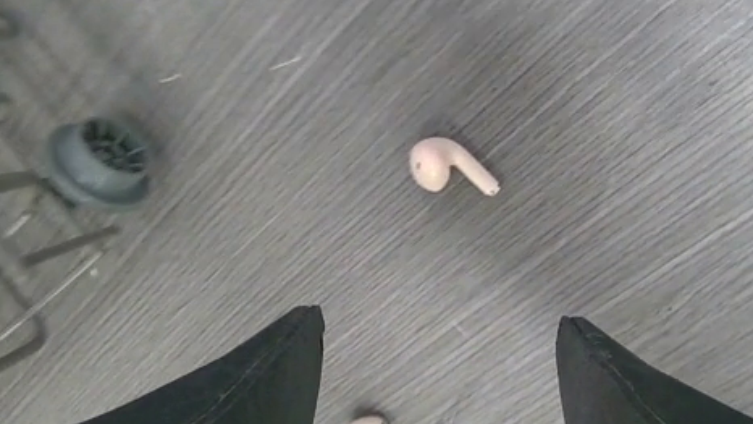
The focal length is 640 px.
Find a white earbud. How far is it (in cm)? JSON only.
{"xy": [433, 154], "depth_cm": 20.7}
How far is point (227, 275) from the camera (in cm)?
25.5
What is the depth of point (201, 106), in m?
0.233
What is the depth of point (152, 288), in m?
0.265
